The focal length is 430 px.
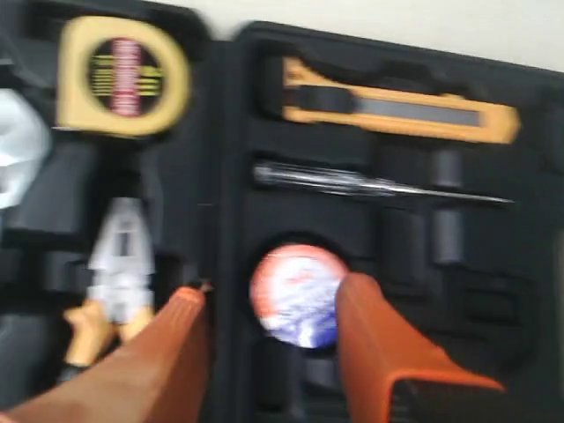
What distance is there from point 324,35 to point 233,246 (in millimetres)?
117

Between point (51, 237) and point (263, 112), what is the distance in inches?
4.58

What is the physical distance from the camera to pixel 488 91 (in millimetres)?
242

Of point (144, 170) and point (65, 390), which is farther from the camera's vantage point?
point (144, 170)

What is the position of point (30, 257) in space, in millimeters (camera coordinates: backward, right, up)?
(-205, -117, -30)

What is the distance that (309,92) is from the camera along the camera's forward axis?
222mm

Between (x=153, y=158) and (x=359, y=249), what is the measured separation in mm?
112

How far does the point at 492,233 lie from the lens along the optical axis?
9.49 inches

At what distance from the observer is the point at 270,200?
0.215 m

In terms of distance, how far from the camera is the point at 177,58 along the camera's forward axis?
210 mm

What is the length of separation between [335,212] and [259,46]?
9.2 cm

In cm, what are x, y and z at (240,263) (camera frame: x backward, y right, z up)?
(-20.7, -1.9, -3.3)

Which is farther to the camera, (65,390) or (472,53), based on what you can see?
(472,53)

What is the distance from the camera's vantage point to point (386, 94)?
23.4 cm

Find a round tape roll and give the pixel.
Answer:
[295, 295]

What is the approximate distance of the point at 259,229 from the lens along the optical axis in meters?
0.212

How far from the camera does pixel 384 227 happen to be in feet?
0.748

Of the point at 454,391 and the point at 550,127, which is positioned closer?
the point at 454,391
